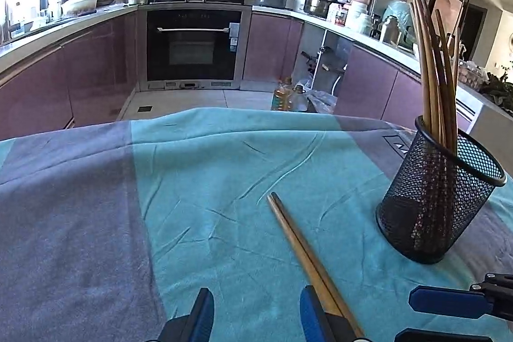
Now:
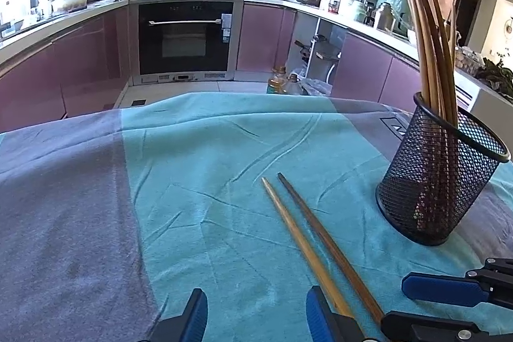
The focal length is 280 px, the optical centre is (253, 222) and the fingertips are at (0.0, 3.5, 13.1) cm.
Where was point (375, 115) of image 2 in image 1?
[378, 133]
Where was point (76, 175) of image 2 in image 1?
[87, 187]
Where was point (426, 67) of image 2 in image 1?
[428, 90]
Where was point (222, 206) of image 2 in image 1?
[229, 223]
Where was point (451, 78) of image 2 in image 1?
[452, 100]
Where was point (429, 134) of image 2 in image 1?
[429, 159]
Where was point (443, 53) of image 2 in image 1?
[445, 75]
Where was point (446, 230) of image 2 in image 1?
[442, 249]
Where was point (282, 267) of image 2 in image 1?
[284, 283]
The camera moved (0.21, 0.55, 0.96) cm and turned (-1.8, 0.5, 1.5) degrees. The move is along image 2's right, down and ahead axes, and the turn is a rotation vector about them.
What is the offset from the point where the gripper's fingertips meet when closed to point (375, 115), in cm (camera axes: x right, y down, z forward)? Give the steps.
Same point in image 1: (378, 133)
Lens distortion: too large to triangulate
Depth by eye ≈ 29.1 cm
Right of the camera ≈ 14.4 cm
Down from the camera ≈ -12.7 cm
Offset = (right, down, depth) - fingertips = (14.4, -12.7, 29.1) - (0.0, 3.5, 13.1) = (14.4, -16.2, 16.0) cm
Between the fingers? no
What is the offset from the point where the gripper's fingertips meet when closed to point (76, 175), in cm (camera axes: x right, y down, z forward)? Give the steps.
Same point in image 1: (87, 187)
Lens distortion: too large to triangulate
Depth by eye ≈ 18.1 cm
Right of the camera ≈ -13.6 cm
Down from the camera ≈ -3.6 cm
Offset = (right, down, depth) - fingertips = (-13.6, -3.6, 18.1) - (0.0, 3.5, 13.1) = (-13.6, -7.1, 5.0) cm
Between the fingers? no
